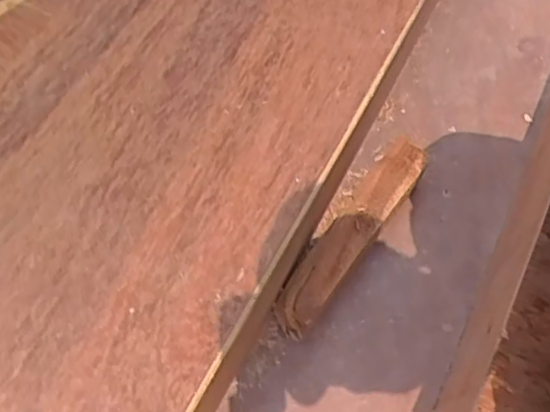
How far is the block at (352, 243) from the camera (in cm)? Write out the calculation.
Endpoints: (414, 145), (281, 327)
Real size ≈ 25.2 cm
Size in pixels = √((414 - 281)² + (327 - 145)²) = 225 px
Focal length ≈ 580 px
Distance = focal length · real size / size in pixels = 580 · 25.2 / 225 = 65.0 cm
